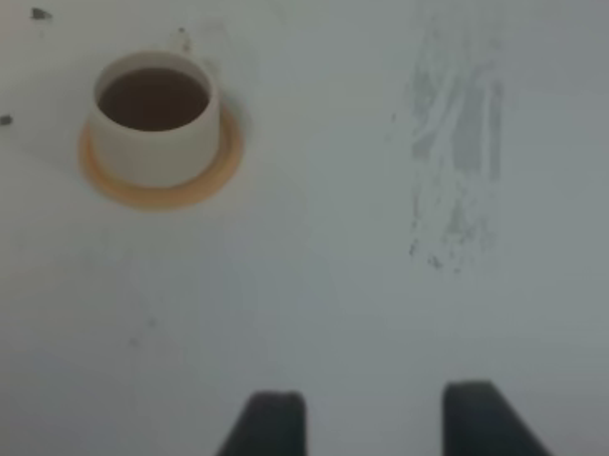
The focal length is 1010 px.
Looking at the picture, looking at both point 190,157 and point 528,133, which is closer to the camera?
point 190,157

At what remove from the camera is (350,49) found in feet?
1.72

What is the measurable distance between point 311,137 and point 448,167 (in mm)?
67

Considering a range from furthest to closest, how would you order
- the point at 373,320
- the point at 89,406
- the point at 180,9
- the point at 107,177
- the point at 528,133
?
the point at 180,9, the point at 528,133, the point at 107,177, the point at 373,320, the point at 89,406

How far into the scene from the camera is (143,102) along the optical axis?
45.6cm

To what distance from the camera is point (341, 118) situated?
0.49 m

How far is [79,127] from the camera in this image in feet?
1.57

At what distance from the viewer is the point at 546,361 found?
1.368 feet

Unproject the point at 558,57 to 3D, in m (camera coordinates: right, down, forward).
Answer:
(0.134, -0.090, 0.529)

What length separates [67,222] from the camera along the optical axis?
445 mm

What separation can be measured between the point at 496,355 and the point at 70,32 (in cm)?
26.9

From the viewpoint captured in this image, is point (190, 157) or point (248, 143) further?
point (248, 143)

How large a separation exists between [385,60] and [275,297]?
0.16 metres

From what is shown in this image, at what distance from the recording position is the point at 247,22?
53.1 centimetres

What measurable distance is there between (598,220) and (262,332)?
16.6 cm

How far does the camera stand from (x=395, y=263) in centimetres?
44.2

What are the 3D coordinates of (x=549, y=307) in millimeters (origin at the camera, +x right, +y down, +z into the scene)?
(105, 34, 433)

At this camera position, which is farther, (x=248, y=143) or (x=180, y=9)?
(x=180, y=9)

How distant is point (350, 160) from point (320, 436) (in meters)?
0.14

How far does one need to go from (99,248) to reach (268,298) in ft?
0.25

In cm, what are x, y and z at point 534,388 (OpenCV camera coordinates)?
(9.2, 6.4, 40.9)

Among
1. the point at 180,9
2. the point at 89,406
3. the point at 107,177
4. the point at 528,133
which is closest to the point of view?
the point at 89,406

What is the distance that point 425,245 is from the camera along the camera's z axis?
0.45m
